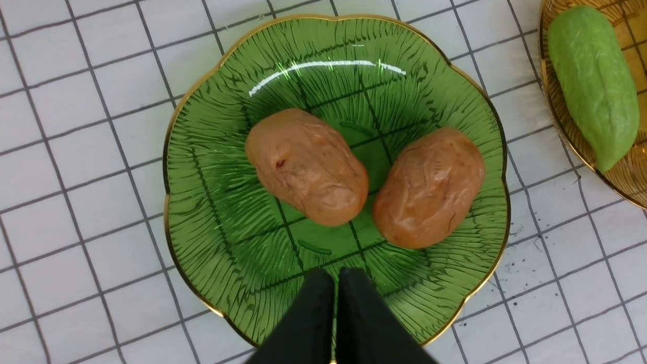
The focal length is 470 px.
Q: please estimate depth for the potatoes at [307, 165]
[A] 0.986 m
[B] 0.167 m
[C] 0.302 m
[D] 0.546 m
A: [C] 0.302 m
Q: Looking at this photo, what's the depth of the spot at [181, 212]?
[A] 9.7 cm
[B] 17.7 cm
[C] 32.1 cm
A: [C] 32.1 cm
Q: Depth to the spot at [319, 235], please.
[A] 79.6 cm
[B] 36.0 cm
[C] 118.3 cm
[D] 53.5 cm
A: [B] 36.0 cm
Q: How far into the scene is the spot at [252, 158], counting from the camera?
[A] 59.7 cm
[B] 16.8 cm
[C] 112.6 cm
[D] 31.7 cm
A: [D] 31.7 cm
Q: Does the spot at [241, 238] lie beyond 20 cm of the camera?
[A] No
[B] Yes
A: [B] Yes
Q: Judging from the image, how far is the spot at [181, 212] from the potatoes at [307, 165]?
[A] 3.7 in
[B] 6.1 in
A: [A] 3.7 in
